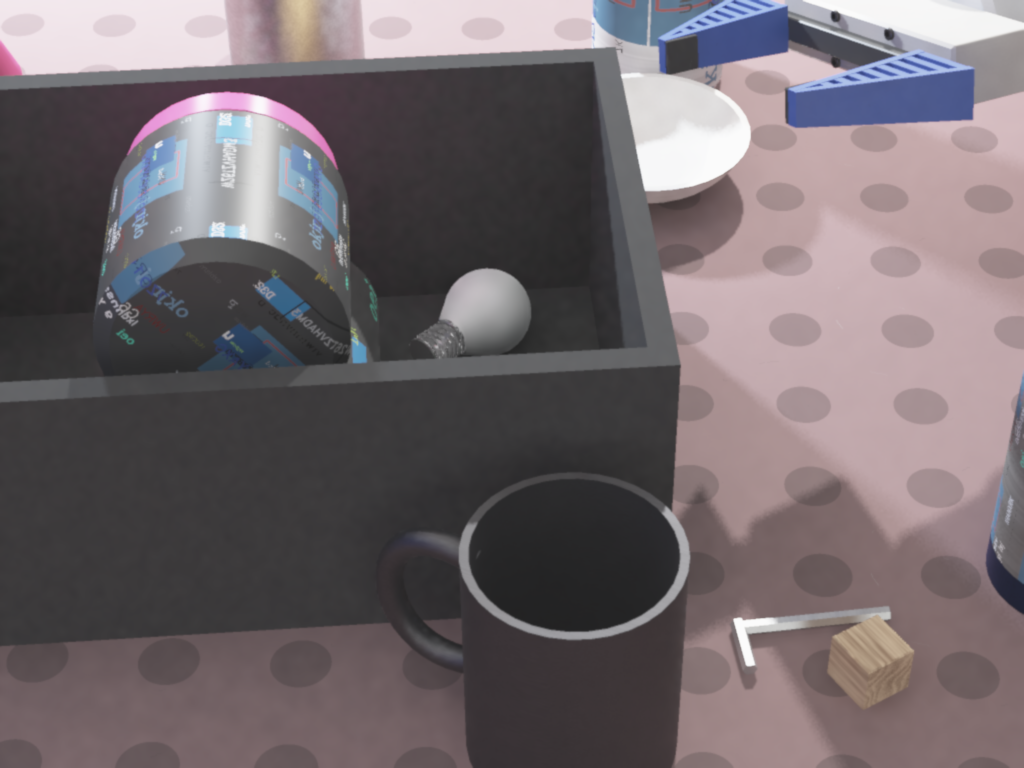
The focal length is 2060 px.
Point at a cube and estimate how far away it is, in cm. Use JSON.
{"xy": [870, 661], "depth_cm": 72.8}
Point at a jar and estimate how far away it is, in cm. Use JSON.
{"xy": [225, 244], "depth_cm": 69.1}
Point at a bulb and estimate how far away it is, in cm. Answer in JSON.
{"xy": [477, 318], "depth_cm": 85.6}
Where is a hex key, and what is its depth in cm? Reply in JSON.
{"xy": [794, 624], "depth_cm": 76.4}
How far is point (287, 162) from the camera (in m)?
0.738
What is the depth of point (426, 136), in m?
0.857
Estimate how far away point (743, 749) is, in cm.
72.6
